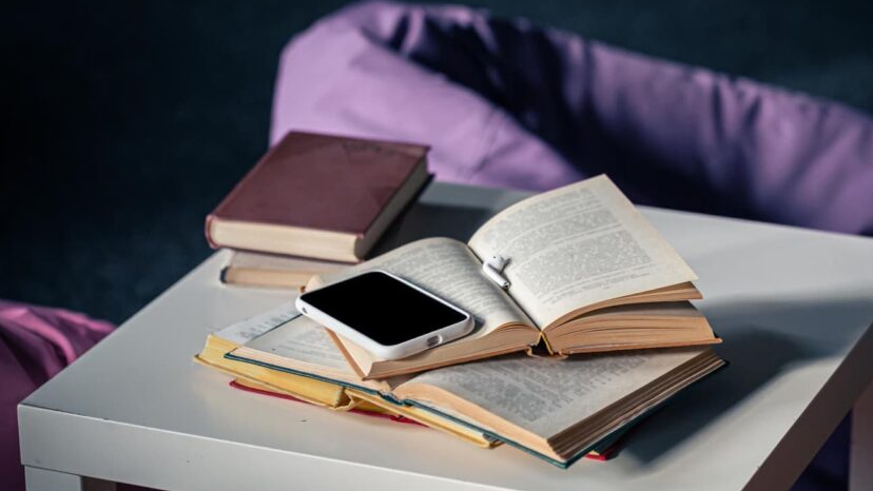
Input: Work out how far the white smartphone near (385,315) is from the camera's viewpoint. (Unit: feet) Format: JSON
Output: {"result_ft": 5.6}
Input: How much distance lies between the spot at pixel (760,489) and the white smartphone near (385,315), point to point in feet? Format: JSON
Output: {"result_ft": 1.0}
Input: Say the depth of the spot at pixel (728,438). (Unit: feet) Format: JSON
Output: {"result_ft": 5.6}
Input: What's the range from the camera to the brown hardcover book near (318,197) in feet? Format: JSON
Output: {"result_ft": 6.6}
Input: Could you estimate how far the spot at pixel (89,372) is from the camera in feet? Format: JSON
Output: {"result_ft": 6.0}
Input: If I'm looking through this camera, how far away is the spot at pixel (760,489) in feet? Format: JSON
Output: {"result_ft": 5.4}
